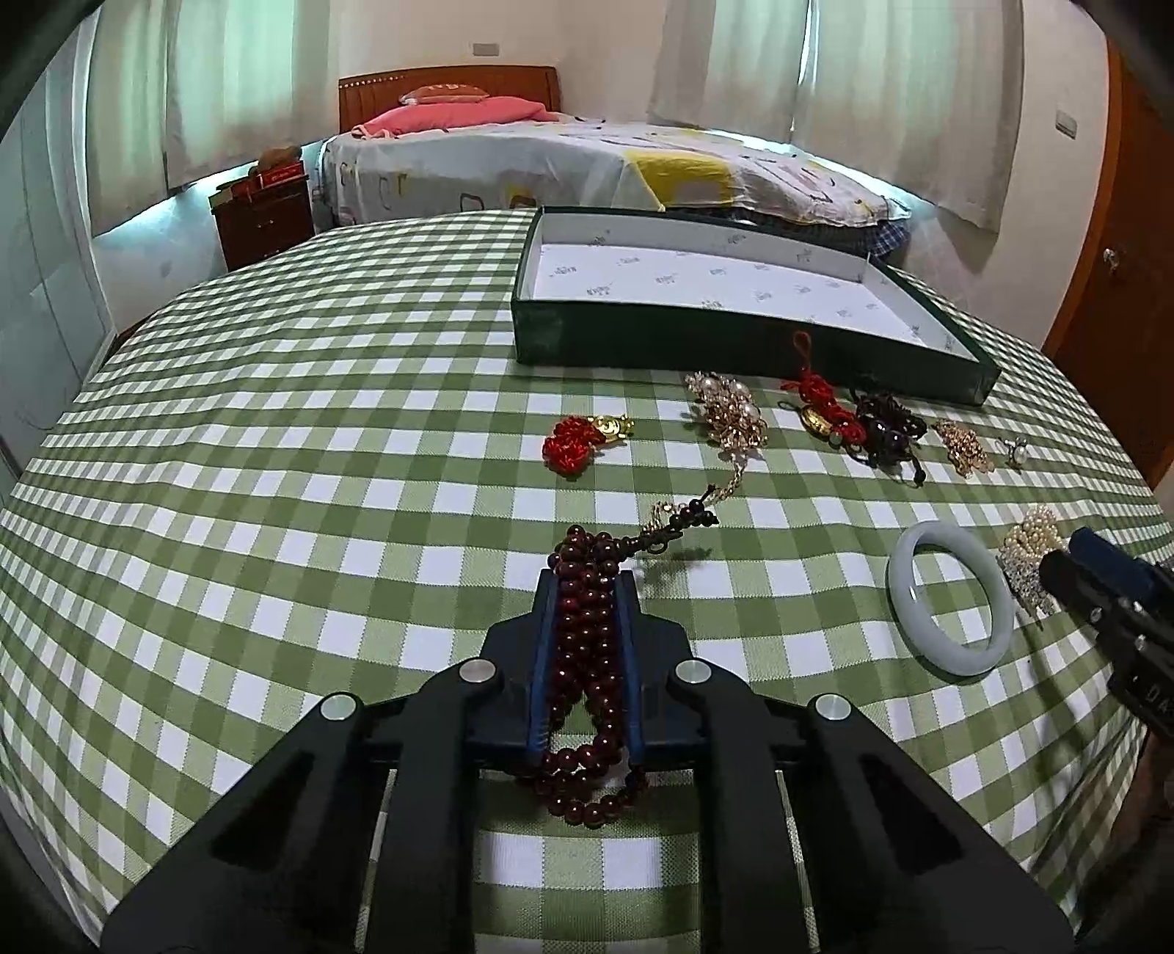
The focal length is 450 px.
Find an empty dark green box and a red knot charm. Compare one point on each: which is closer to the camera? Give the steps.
Empty dark green box: at (734, 293), depth: about 30.2 cm
Red knot charm: at (577, 440), depth: about 16.9 cm
Compare the depths: 16.9 < 30.2
Closer: red knot charm
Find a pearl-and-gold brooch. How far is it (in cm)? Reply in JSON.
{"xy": [727, 411], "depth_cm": 18.4}
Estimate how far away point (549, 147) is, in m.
0.568
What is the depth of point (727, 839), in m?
0.039
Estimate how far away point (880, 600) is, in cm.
13.3
